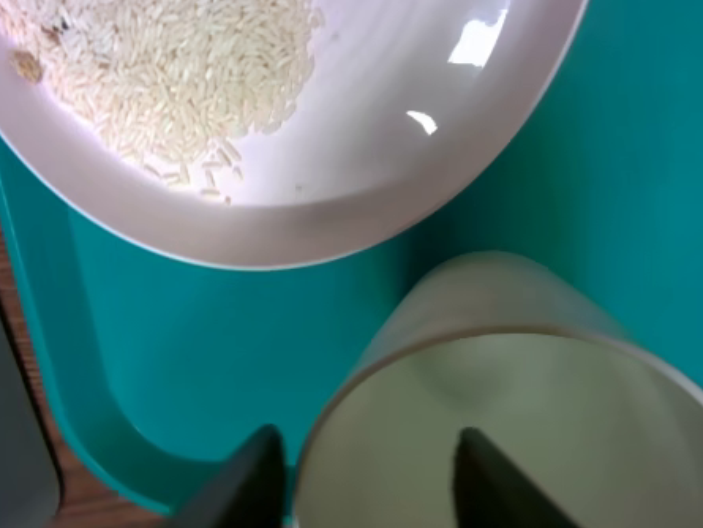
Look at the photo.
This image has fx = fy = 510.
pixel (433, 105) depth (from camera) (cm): 14.5
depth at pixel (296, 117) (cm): 15.5
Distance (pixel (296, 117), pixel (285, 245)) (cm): 3.9
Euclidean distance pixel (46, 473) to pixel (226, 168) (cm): 16.0
